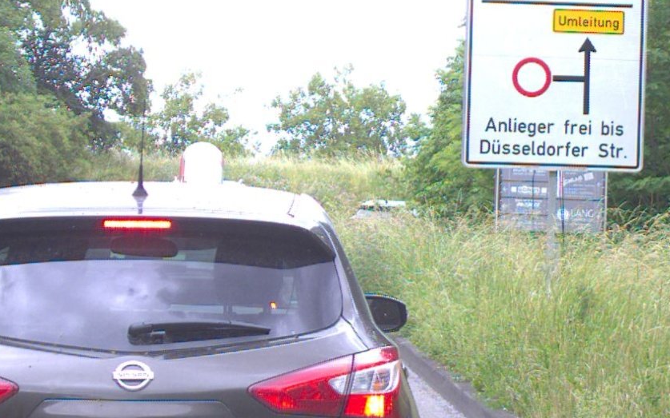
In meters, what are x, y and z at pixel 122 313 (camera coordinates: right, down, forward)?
(-0.74, 0.36, 9.57)

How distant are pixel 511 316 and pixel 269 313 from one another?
40.5 ft

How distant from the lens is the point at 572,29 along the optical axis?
24.2 m

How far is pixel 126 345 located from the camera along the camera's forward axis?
7852mm

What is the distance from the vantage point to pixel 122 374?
7.79m

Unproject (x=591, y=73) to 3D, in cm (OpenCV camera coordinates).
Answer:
(226, -119, 2419)

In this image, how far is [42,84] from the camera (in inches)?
3002

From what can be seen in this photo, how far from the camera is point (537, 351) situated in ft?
56.8

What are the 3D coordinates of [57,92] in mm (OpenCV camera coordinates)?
(-7631, -3181, 75360)

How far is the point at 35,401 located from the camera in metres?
7.69

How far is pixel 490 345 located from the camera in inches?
813

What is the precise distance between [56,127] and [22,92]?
4.58 ft

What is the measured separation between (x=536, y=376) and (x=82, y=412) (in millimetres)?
9114

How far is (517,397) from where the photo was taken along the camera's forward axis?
17.8 m

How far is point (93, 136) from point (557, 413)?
204 feet

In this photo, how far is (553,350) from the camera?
16857 mm
